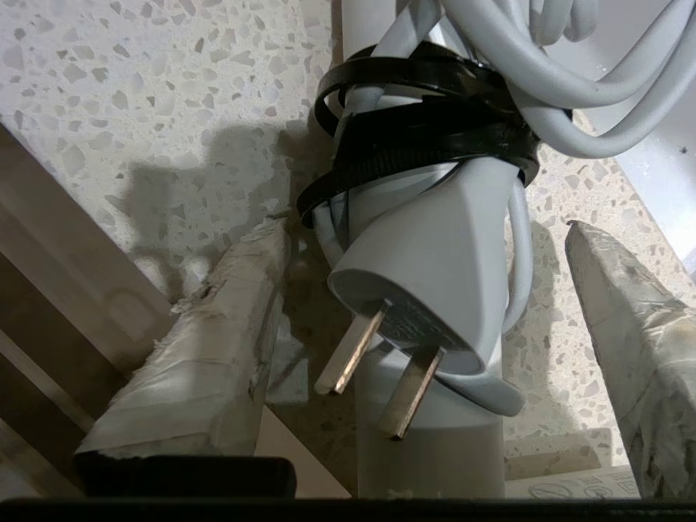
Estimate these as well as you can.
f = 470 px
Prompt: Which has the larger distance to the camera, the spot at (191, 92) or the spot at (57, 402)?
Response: spot at (57, 402)

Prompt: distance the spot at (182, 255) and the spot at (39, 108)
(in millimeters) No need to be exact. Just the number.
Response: 53

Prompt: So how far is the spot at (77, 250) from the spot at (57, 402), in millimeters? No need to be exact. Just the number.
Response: 206

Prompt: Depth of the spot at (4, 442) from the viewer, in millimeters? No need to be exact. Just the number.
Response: 503

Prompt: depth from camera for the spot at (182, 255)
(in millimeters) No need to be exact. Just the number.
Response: 140

